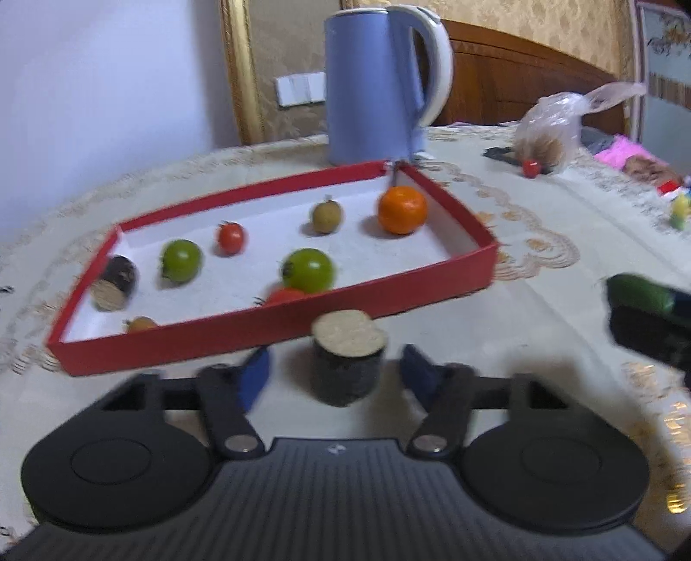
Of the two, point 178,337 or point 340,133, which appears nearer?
point 178,337

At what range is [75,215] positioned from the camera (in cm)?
46.4

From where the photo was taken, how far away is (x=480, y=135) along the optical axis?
589 millimetres

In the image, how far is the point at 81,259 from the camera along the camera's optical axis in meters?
0.31

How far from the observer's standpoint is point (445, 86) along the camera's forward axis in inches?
13.11

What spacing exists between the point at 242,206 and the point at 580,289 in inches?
12.65

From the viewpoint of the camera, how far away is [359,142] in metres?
0.41

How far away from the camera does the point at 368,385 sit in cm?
14.4

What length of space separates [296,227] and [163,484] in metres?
0.27

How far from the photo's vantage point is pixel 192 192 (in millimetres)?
437

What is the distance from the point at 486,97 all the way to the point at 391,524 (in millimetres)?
1294

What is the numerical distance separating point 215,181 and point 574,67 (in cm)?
185.6

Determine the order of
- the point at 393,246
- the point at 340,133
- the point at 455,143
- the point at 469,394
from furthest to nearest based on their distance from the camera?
1. the point at 455,143
2. the point at 340,133
3. the point at 393,246
4. the point at 469,394

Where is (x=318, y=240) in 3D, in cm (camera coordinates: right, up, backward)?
(-1.4, 2.9, -27.9)

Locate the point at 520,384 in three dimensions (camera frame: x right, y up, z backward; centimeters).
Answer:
(5.4, -3.2, -7.8)

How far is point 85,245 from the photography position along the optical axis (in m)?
0.35

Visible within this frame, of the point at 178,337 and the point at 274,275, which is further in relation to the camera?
the point at 274,275

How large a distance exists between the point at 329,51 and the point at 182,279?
355 millimetres

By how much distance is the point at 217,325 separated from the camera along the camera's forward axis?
16.4 cm

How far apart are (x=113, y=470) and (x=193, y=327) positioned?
12.2 cm

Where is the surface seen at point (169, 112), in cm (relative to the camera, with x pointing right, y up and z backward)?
(-50.9, 49.2, -80.3)

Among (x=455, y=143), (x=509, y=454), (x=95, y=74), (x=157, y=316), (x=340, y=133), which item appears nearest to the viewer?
(x=509, y=454)

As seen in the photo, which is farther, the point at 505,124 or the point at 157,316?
the point at 505,124
